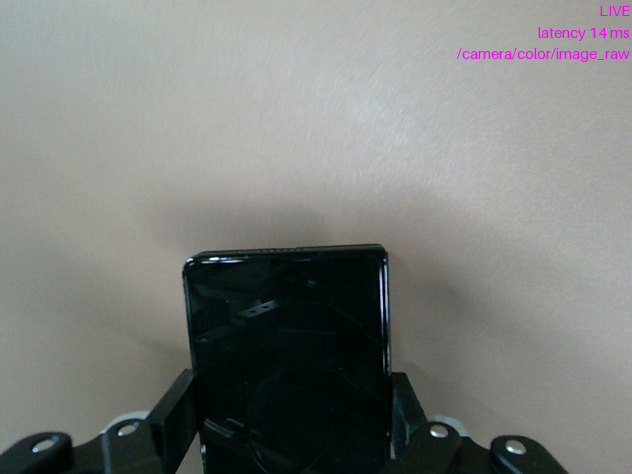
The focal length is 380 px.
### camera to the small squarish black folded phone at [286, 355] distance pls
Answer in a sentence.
The camera is 13 cm from the small squarish black folded phone at [286, 355].

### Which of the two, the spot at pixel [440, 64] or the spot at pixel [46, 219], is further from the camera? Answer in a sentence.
That would be the spot at pixel [46, 219].

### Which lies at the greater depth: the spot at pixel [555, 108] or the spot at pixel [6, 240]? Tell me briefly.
Farther: the spot at pixel [6, 240]

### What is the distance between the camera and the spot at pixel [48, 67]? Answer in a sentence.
It's 17 cm away.

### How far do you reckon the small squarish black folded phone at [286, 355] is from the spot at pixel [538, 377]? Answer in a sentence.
I'd say 12 cm.

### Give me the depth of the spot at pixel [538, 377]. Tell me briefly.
17 cm.

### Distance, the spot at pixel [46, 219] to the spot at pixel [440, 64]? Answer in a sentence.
I get 20 cm.

